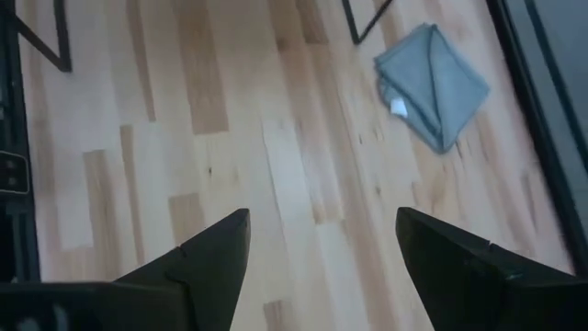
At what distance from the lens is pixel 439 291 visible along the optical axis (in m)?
0.081

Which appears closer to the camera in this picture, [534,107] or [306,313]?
[306,313]

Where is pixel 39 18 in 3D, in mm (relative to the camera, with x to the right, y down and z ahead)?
(-321, -185, 372)

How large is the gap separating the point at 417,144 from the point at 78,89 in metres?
0.469

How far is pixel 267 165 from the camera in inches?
15.81

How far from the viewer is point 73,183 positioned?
13.76 inches

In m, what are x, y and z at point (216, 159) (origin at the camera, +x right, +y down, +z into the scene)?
(-0.103, -0.009, 0.389)

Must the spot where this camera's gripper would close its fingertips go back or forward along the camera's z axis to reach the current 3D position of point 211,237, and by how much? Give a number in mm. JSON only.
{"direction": "back", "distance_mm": 29}

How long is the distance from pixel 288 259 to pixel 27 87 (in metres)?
0.383

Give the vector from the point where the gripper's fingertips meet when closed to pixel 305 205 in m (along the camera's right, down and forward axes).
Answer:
(0.003, 0.034, 0.293)

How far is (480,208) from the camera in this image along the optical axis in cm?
45.9

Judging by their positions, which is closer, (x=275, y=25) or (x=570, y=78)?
(x=275, y=25)

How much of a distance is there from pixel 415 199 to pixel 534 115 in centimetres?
27.2

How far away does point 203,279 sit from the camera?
0.066 m

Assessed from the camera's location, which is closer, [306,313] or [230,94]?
[306,313]

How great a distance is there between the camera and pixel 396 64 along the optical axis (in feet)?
1.508

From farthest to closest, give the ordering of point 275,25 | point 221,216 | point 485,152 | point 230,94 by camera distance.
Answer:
point 485,152 → point 275,25 → point 230,94 → point 221,216

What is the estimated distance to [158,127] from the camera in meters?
0.380

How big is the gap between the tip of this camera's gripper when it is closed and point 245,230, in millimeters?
29

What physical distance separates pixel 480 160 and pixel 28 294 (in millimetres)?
548

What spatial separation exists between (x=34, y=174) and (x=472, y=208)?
1.931 feet

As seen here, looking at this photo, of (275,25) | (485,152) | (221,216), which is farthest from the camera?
(485,152)

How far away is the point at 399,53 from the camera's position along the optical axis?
1.527 feet

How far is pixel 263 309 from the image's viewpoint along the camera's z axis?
369mm

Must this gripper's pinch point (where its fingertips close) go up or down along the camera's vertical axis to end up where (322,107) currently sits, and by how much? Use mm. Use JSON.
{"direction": "up", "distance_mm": 105}

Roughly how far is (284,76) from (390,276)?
1.041 feet

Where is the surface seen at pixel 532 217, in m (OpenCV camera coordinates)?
(0.381, 0.081, 0.475)
